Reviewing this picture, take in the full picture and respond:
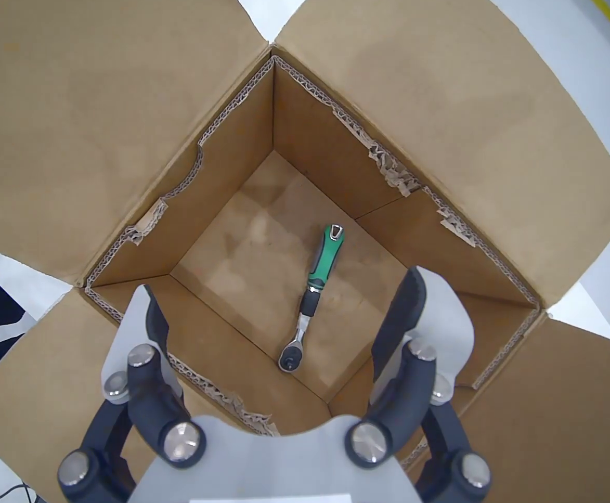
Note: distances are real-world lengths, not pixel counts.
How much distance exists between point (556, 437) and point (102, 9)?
0.372 meters

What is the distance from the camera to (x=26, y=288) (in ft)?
1.014

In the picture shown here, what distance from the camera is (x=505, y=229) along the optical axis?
0.195 metres

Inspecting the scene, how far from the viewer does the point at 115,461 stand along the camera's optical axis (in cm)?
6.5

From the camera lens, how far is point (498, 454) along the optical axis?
0.164m

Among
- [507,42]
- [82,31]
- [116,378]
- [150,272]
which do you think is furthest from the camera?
[150,272]

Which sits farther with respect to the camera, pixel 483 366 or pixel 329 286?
pixel 329 286

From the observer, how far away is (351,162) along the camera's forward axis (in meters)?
0.228

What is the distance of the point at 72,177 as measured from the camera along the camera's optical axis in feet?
0.490

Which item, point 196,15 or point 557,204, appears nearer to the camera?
point 196,15

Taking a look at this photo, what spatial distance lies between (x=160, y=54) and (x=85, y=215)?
0.117 meters

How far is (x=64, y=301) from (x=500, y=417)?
32.8 cm

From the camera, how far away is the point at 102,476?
0.188 feet

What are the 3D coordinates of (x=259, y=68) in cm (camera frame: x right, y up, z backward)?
(-3.4, 13.7, -18.7)

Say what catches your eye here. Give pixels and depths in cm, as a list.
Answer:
- ratchet wrench (315, 293): 32.7 cm
- box (315, 140): 23.7 cm

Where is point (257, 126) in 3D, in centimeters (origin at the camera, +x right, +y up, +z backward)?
(-4.7, 12.2, -24.8)

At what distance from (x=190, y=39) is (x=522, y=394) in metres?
0.337

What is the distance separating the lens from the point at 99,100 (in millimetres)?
143
